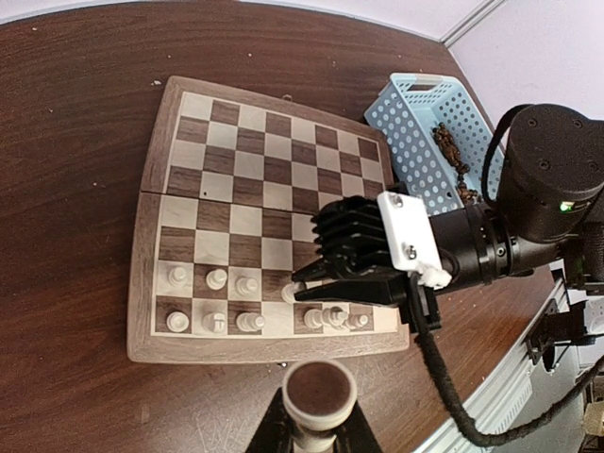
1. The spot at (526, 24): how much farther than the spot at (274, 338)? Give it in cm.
Around 28.4 centimetres deeper.
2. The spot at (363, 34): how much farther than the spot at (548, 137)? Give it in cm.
Around 40.8 centimetres deeper.
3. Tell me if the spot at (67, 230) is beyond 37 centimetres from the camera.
no
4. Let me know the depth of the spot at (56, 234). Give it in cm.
Estimated at 22.5 centimetres.
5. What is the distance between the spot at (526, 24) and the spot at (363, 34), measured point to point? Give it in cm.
Looks like 46.8 centimetres.
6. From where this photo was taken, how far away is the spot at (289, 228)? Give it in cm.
It's about 30.8 centimetres away.
